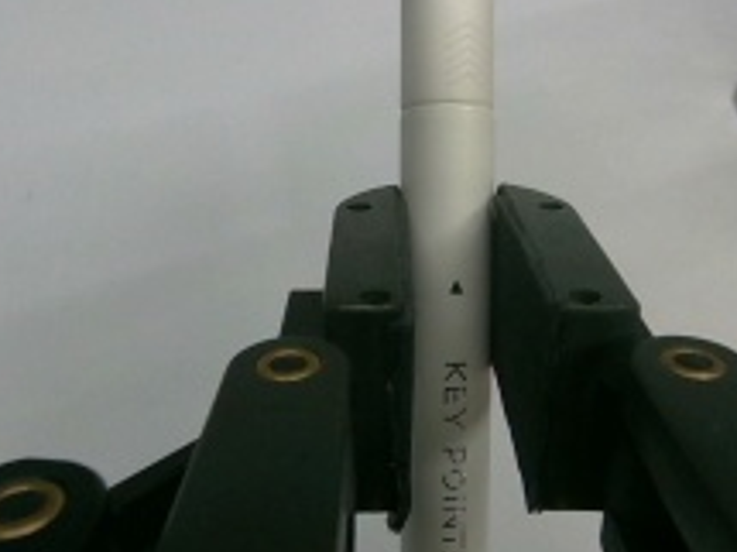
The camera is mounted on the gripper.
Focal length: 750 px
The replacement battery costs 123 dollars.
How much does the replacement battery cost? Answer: 123 dollars
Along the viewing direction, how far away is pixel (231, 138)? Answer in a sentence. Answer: From where the picture was taken, pixel (231, 138) is about 20.3 cm away.
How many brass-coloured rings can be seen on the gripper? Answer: Three
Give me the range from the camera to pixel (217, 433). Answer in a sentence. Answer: In this image, the depth of pixel (217, 433) is roughly 6.2 cm.
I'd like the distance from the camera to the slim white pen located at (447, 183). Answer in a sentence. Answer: The slim white pen located at (447, 183) has a depth from the camera of 9.6 cm.
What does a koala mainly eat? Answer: Eucalyptus leaves
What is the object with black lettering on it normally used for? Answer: Writing or marking
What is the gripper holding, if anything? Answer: The gripper is holding a white pen between its two jaws.
